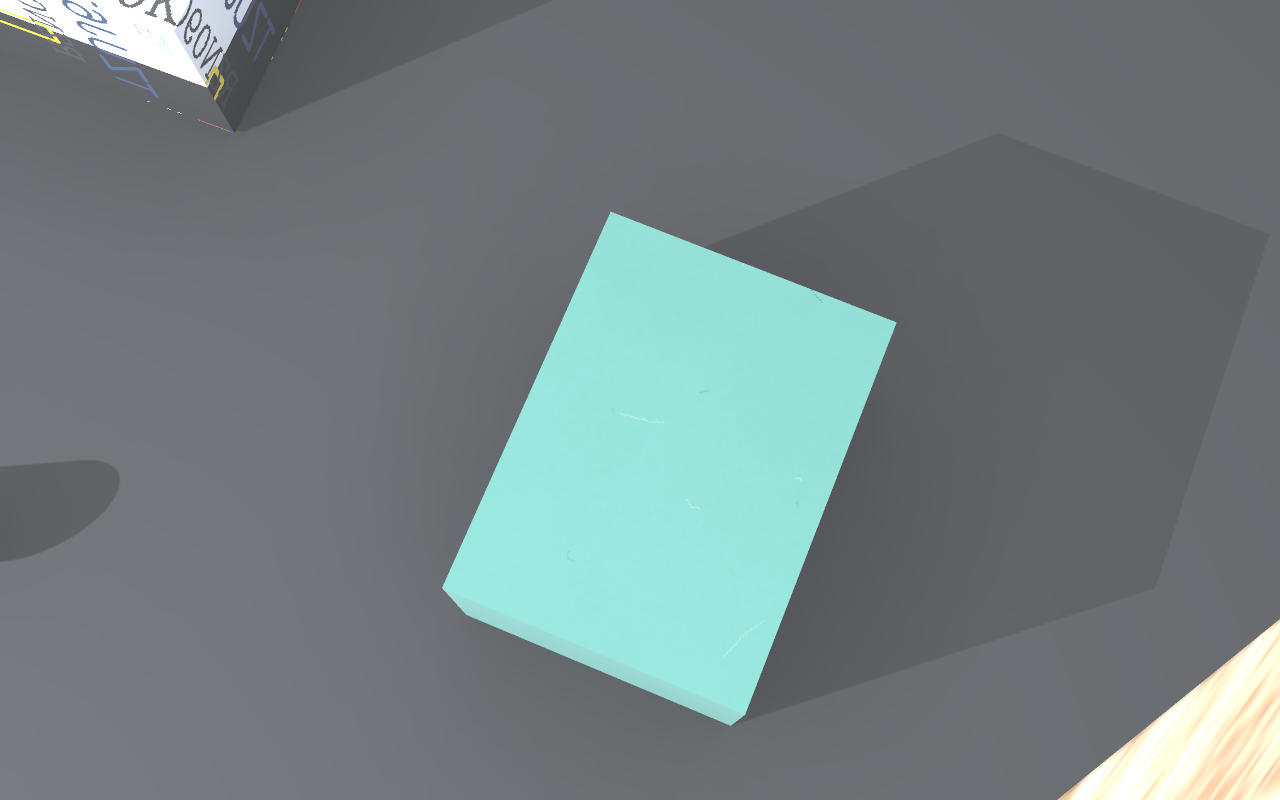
I need the actual distance from the block at <670, 468> to the spot at pixel <284, 18>, not the on-screen one. A rough figure will do.
=> 120 millimeters
I need the actual distance from the spot at pixel <1116, 517> to the spot at pixel <729, 327>, not the on-screen one. A rough figure will do.
=> 80 millimeters
I need the actual distance from the spot at pixel <763, 394> to the spot at pixel <570, 467>, not the on-screen one. A rough figure will do.
=> 32 millimeters
I need the actual distance from the spot at pixel <319, 453> to the spot at pixel <724, 618>, not the on-screen one. A rough figure will do.
=> 83 millimeters
